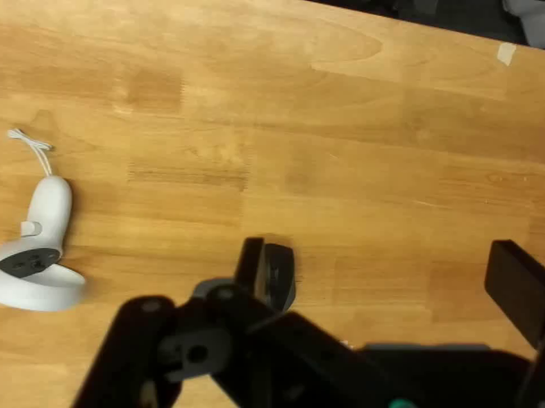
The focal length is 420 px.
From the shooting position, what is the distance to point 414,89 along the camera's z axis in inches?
20.28

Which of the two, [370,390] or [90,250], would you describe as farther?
[90,250]

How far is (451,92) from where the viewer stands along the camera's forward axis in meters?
0.524

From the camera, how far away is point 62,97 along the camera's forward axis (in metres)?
0.454

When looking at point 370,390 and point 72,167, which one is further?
point 72,167

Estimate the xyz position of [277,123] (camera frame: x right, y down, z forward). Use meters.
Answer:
(0.006, -0.096, 0.496)

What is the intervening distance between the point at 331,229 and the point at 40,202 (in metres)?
0.335

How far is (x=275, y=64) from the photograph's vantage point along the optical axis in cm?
48.1

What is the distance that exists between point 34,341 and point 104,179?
0.696 ft

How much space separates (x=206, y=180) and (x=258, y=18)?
0.629 ft

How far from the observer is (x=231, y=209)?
509mm

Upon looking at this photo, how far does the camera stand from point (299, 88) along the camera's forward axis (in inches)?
19.35

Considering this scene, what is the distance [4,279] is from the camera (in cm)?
41.6

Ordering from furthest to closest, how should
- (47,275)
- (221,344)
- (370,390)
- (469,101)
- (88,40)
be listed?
(469,101) → (47,275) → (88,40) → (221,344) → (370,390)

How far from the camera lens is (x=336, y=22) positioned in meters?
0.483

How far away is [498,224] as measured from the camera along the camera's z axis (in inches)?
22.81

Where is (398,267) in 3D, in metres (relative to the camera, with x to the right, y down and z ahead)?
(0.174, 0.088, 0.566)

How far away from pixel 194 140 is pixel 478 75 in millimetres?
369

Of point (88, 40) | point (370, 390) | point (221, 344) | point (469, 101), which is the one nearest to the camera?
point (370, 390)

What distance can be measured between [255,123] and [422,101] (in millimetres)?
216

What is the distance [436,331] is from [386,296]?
105 millimetres

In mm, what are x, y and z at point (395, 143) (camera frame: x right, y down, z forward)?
(158, -78, 526)
